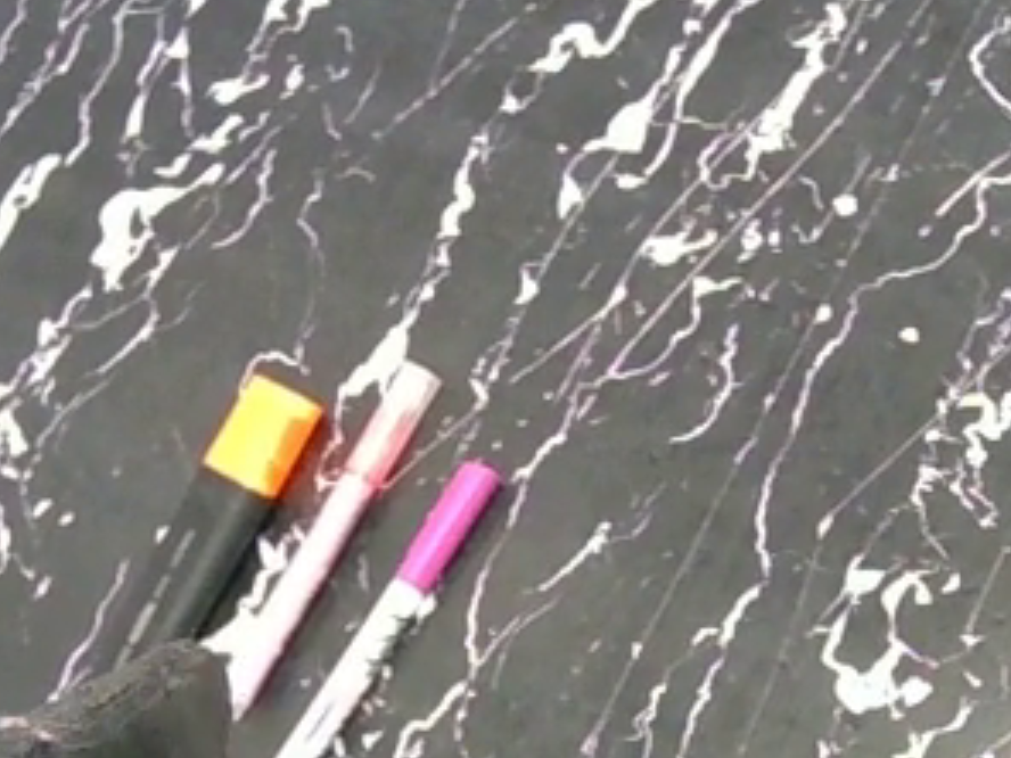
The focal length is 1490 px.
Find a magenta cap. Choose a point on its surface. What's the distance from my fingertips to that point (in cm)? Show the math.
Where the fingertips would meet: pixel (634, 682), depth ≈ 14.9 cm
Magenta cap: pixel (473, 483), depth ≈ 43.7 cm
Forward = object depth − fingertip depth = 43.7 − 14.9 = 28.8 cm
Right of the fingertips ≈ -6.3 cm
Down from the fingertips ≈ -2.5 cm
Distance = √(forward² + right² + down²) = √(28.8² + (-6.3)² + (-2.5)²) = 29.6 cm
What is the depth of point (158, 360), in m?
0.499
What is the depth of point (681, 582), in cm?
41.9
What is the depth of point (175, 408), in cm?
48.9
